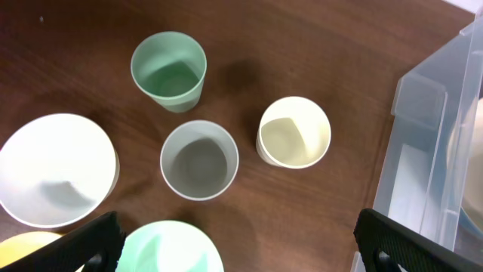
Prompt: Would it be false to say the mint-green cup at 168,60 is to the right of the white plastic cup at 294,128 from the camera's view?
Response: yes

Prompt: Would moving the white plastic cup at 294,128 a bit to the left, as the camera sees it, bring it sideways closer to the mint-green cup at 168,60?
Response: yes

